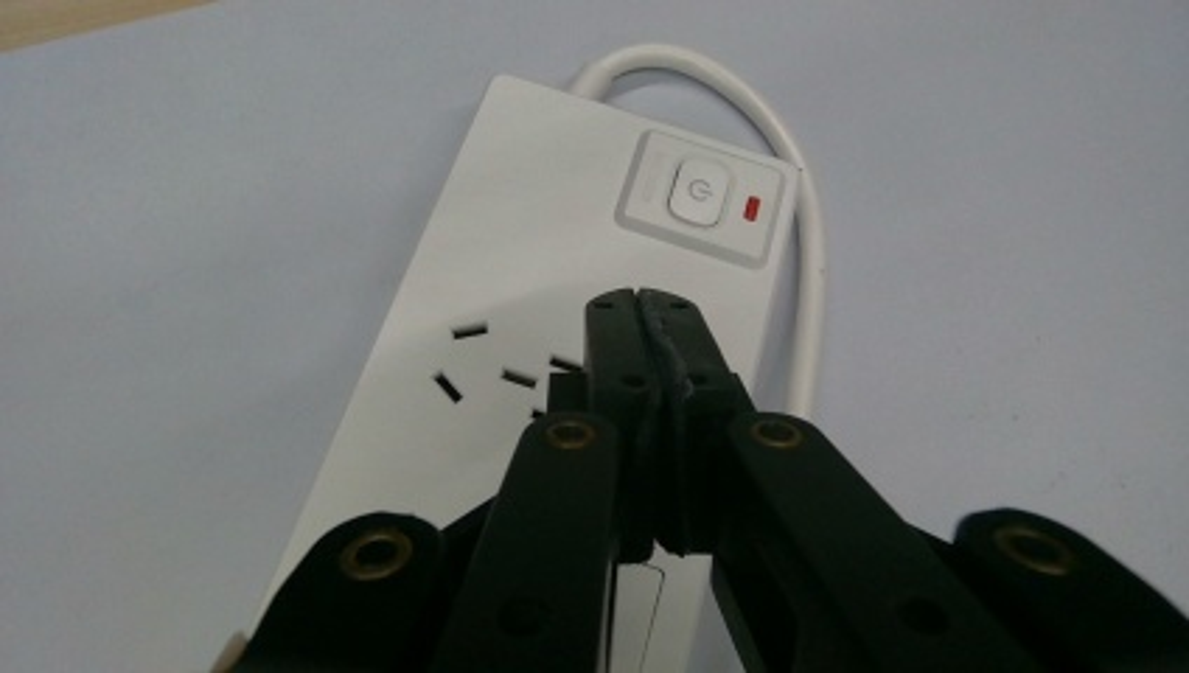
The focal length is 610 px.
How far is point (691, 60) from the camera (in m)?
0.18
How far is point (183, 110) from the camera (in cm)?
17.6
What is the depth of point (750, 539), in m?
0.07
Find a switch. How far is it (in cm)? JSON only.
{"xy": [705, 178], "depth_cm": 15.0}
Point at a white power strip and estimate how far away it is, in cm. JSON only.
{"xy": [595, 203], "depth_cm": 14.9}
